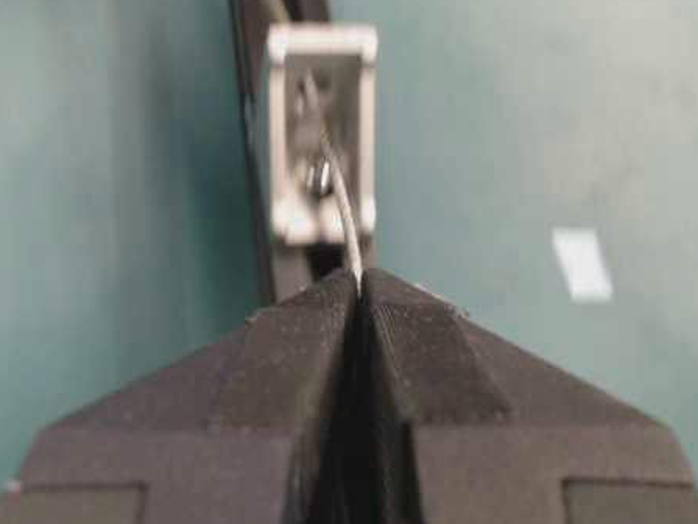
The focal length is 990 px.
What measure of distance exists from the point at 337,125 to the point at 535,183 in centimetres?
7.5

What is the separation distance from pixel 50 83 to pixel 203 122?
0.121 ft

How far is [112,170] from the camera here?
22.0cm

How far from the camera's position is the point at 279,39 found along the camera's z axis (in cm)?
16.5

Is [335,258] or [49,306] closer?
[335,258]

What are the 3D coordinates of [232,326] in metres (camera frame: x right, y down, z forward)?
(-0.024, 0.013, 0.204)

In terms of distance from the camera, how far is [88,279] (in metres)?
0.20

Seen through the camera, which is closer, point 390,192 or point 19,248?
point 19,248

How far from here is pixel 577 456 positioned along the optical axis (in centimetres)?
6.5

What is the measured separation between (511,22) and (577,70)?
0.02 m

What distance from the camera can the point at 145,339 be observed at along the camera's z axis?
0.20 metres

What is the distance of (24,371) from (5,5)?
0.15 metres

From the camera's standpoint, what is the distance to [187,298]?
20.6 cm

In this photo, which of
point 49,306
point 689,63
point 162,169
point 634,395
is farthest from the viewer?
point 689,63

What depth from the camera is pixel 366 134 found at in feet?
0.58

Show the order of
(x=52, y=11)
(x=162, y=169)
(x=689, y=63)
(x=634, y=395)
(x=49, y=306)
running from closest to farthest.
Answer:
(x=634, y=395), (x=49, y=306), (x=162, y=169), (x=52, y=11), (x=689, y=63)

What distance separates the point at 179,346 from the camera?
200mm

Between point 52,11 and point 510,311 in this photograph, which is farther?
point 52,11

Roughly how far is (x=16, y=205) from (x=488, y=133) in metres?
0.11

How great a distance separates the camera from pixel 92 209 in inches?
8.42

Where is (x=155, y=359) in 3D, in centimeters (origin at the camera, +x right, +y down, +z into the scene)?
(-3.9, 1.9, 19.7)

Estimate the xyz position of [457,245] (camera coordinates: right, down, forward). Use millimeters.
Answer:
(25, -4, 226)

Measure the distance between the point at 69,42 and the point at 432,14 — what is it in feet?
0.31
